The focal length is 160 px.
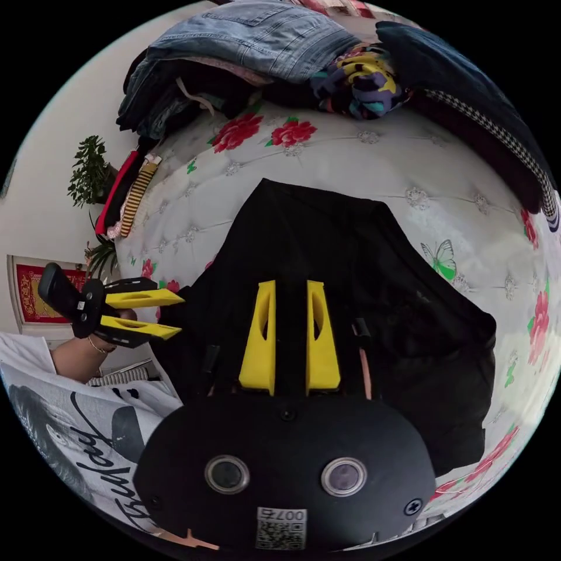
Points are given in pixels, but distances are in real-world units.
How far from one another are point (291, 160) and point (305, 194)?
3.32 inches

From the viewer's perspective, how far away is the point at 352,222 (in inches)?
5.99

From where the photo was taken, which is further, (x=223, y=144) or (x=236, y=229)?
(x=223, y=144)

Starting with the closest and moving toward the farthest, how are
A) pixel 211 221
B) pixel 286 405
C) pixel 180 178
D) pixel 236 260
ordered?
pixel 286 405 → pixel 236 260 → pixel 211 221 → pixel 180 178

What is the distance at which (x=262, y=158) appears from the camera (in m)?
0.225

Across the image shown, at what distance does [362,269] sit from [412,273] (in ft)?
0.165

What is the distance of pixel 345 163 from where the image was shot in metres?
0.172

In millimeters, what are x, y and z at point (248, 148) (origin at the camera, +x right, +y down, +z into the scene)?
(-64, -262, 241)

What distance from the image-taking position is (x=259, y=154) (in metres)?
0.229

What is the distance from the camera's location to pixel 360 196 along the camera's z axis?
0.536ft

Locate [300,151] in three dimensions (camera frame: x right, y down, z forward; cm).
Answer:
(2.8, -20.7, 19.9)

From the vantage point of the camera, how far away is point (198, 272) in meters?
0.251

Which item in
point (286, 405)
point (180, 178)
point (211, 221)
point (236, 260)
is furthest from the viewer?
point (180, 178)

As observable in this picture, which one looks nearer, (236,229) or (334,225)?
(334,225)

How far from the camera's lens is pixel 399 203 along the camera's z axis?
145 mm

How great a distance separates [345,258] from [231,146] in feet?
1.086

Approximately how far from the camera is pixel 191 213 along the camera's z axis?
27.9 cm

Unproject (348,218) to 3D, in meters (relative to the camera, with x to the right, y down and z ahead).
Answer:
(0.069, -0.072, 0.154)

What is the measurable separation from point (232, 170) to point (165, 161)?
0.437 m

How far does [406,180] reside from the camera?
0.460ft

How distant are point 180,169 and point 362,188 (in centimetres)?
45.9

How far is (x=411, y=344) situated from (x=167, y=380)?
16.90 inches

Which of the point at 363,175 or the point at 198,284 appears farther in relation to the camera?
the point at 198,284
